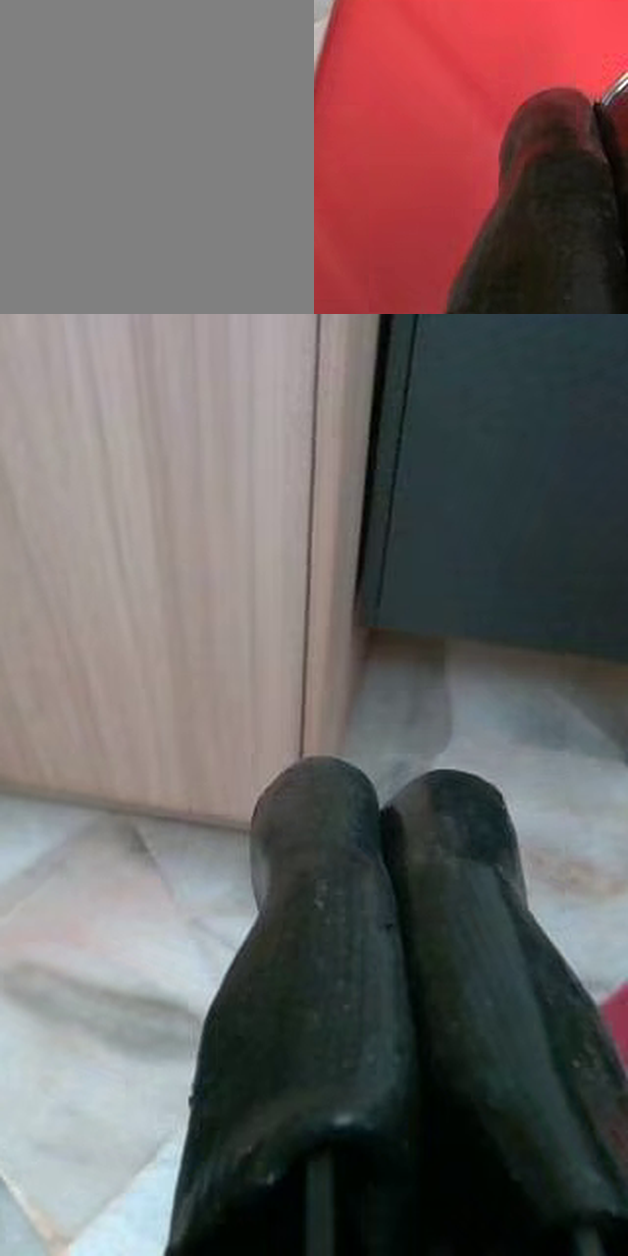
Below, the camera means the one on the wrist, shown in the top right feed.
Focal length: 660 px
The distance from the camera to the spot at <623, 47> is 17.1 cm.
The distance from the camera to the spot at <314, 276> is 16.6 cm.
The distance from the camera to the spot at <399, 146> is 17.2 cm.
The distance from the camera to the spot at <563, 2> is 17.9 cm.
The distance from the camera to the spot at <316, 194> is 17.3 cm.
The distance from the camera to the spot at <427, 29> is 18.1 cm.
